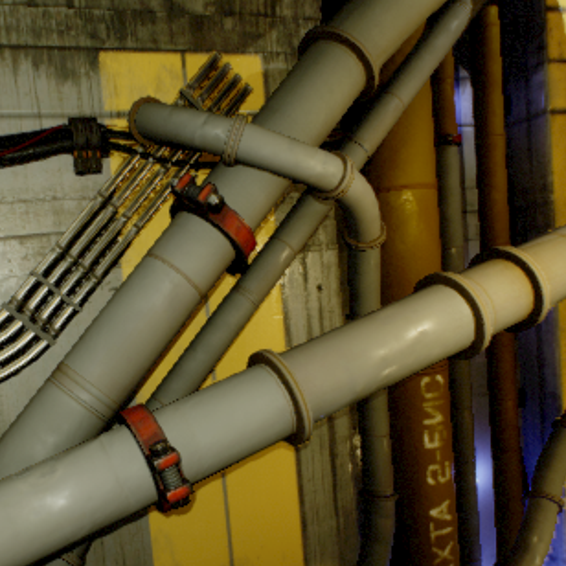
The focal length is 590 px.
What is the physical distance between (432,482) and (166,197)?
130 inches

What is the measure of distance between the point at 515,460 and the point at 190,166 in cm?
425

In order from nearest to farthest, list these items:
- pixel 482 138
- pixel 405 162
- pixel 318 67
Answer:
pixel 318 67
pixel 405 162
pixel 482 138

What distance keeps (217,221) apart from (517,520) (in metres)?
4.48

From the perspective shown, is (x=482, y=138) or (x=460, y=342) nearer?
(x=460, y=342)

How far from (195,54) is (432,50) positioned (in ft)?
6.22

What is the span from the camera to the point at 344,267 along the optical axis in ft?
18.9

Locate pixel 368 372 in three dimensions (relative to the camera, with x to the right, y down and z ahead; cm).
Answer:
(51, 57, 380)

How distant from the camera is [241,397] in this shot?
11.3ft

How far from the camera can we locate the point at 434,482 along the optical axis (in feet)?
17.2

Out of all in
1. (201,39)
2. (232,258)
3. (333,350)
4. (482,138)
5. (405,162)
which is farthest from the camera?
(482,138)

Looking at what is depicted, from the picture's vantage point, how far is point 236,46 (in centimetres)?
482

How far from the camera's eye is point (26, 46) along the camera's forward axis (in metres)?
4.05

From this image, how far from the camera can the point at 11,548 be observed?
2.72 m

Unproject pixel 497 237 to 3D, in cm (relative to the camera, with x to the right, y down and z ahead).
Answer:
(194, -38, 610)

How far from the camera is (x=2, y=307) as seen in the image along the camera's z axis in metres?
3.77

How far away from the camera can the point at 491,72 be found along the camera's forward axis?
20.0 feet

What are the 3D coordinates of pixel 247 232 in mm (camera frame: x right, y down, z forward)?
(-259, -317, 3933)

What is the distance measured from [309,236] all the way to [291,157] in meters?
0.85

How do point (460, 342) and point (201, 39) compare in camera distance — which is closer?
point (460, 342)

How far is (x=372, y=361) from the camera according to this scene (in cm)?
382

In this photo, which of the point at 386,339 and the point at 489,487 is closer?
the point at 386,339

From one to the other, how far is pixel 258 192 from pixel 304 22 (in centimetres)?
186
